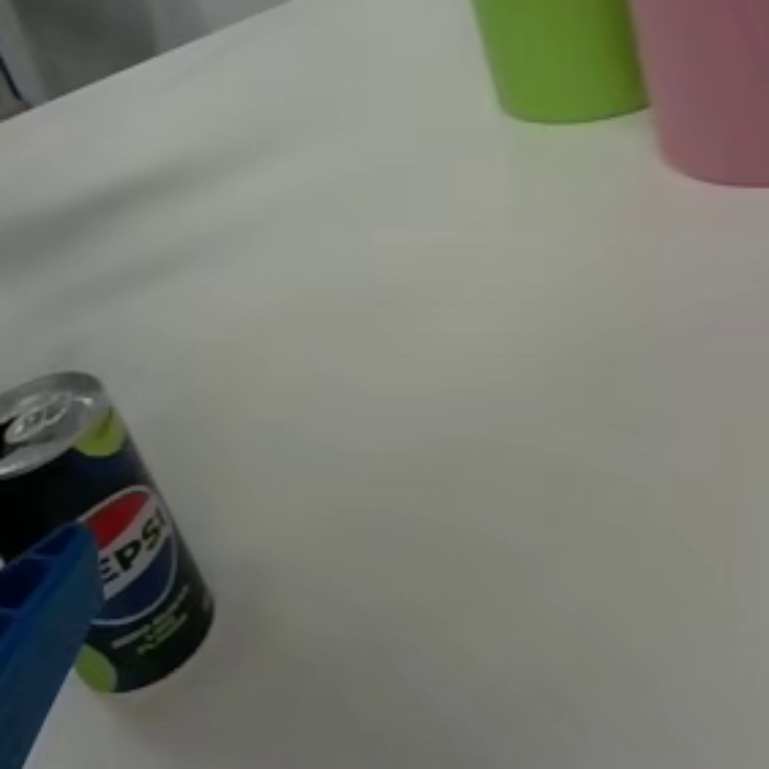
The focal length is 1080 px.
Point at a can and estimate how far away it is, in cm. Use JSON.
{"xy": [23, 464], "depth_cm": 32.4}
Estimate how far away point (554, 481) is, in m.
0.411
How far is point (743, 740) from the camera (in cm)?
30.0
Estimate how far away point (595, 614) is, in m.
0.352
